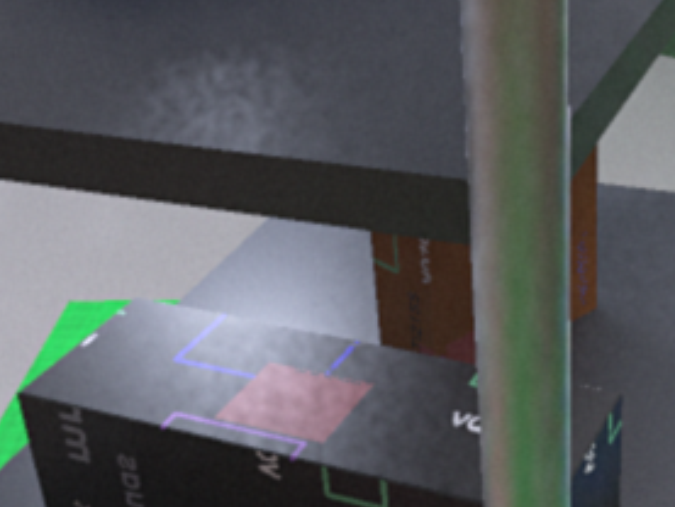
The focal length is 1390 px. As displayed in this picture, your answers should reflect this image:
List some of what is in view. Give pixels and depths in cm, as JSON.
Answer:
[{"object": "box", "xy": [296, 461], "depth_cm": 45.4}]

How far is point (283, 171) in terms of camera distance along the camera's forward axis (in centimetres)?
29.2

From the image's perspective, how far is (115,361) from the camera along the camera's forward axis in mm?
517

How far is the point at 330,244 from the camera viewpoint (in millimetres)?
719

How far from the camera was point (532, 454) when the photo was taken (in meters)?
0.29
